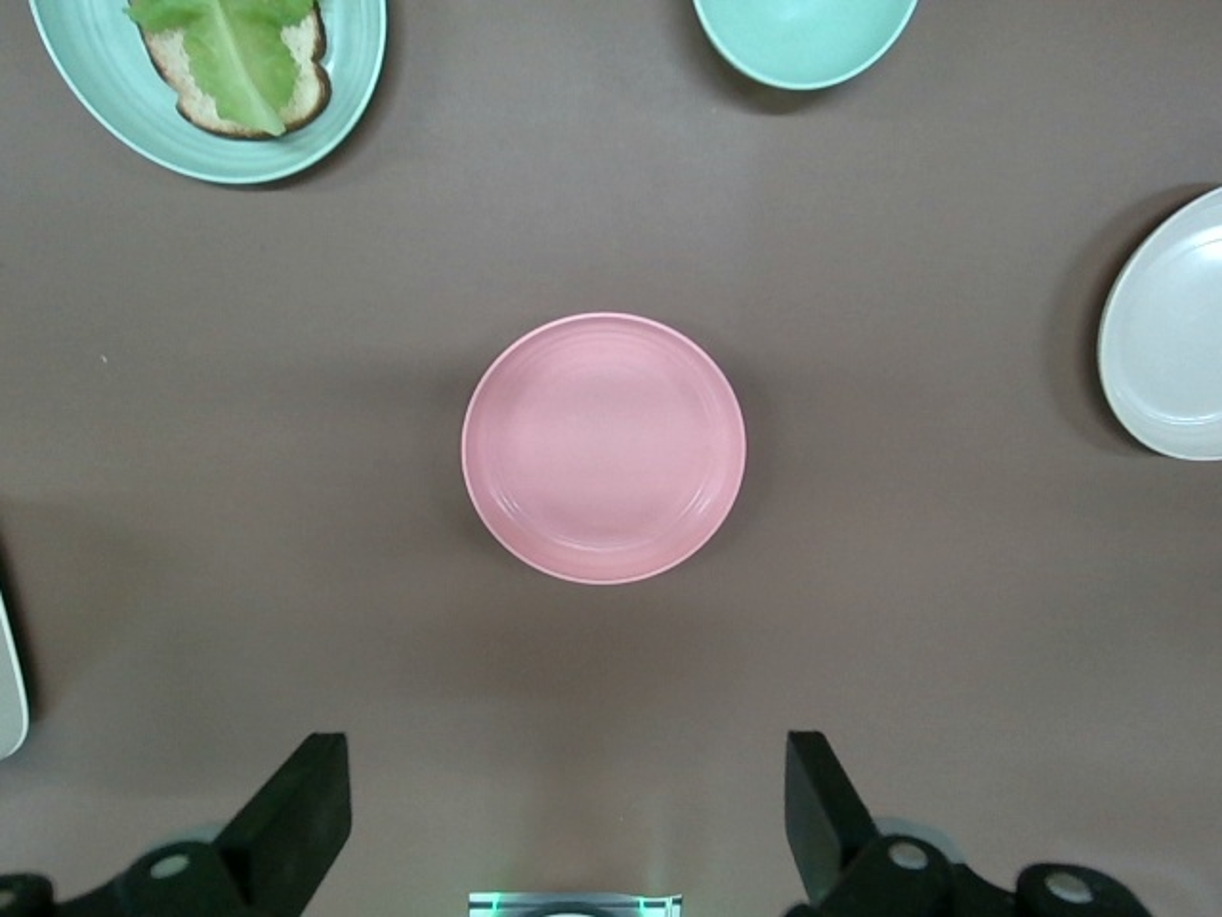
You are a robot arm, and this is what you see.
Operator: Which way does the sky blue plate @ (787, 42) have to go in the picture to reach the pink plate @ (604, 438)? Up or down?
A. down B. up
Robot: A
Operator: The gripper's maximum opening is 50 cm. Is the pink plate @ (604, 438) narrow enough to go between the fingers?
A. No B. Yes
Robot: B
